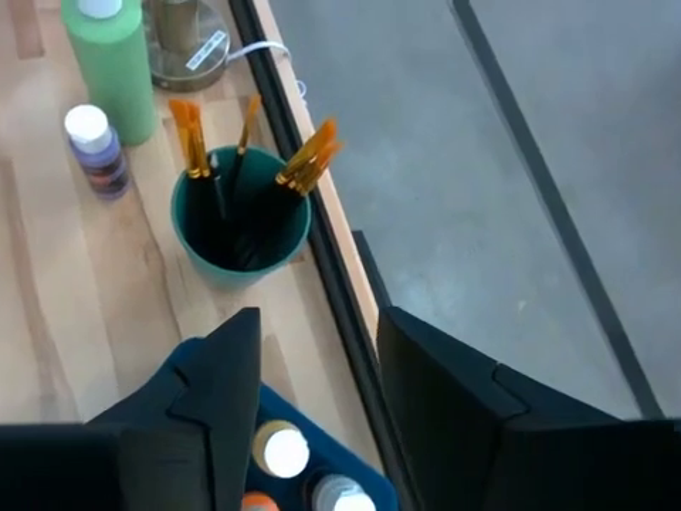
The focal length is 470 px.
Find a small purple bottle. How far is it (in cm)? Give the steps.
Pixel: (94, 141)
Opposite edges: (78, 162), (118, 140)
Span in pixels = √((118 - 78)² + (162 - 140)²) = 46 px
Real span ≈ 3.3 cm
Distance from the camera = focal length × real span / span in pixels = 470 × 3.3 / 46 = 33.7 cm
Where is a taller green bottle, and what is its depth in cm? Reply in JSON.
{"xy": [104, 22], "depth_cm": 28.7}
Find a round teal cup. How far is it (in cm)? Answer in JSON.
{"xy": [264, 163], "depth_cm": 30.4}
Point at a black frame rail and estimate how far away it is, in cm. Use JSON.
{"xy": [327, 254], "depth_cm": 40.2}
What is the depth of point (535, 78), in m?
1.66
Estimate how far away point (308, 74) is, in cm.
148.6
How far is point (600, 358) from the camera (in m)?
1.40
